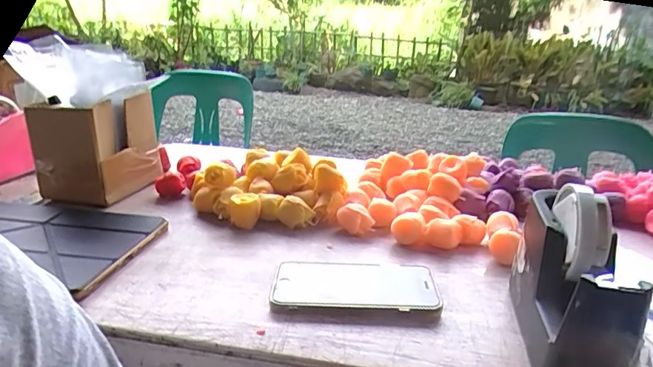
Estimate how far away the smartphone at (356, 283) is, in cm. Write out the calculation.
Edge pixels: (271, 286), (438, 291)
True span across the view ≈ 16.3 cm
Span in the image = √((438 - 271)² + (291 - 286)²) = 167 px
Focal length ≈ 500 px
Distance = focal length · true span / span in the image = 500 · 16.3 / 167 = 48.8 cm
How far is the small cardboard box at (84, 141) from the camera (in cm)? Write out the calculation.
Edge pixels: (33, 161), (158, 144)
True span across the view ≈ 17.8 cm
Span in the image = √((158 - 33)² + (161 - 144)²) = 126 px
Distance = focal length · true span / span in the image = 500 · 17.8 / 126 = 70.6 cm
